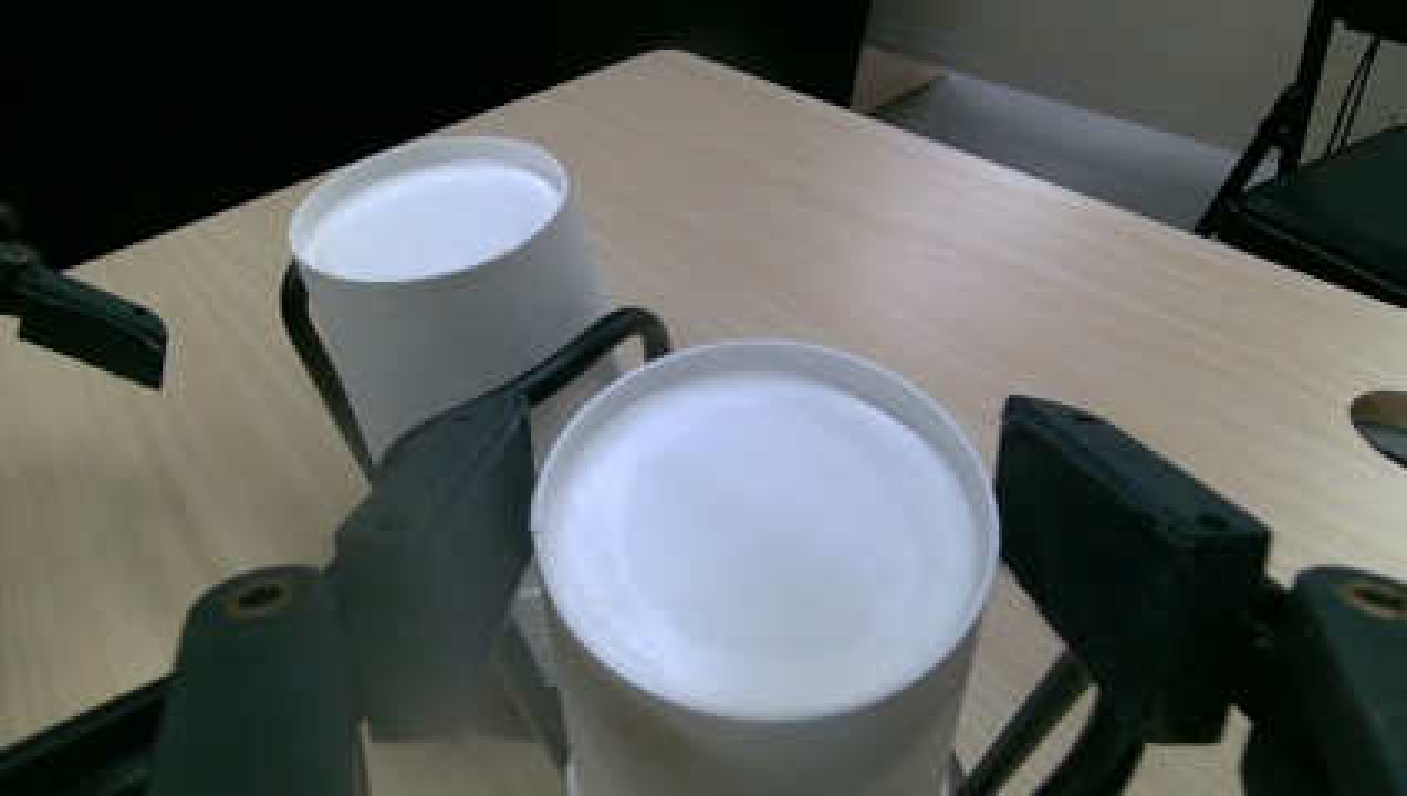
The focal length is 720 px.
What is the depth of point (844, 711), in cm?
6.3
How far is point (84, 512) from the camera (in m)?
0.282
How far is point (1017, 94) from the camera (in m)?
2.013
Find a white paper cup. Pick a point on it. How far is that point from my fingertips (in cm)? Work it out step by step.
Where the fingertips would meet: pixel (759, 439), depth ≈ 11.2 cm
White paper cup: pixel (436, 237), depth ≈ 13.3 cm
Ahead = object depth − fingertip depth = 13.3 − 11.2 = 2.1 cm
Right of the fingertips ≈ -5.8 cm
Down from the fingertips ≈ -3.6 cm
Distance = √(ahead² + right² + down²) = √(2.1² + (-5.8)² + (-3.6)²) = 7.1 cm
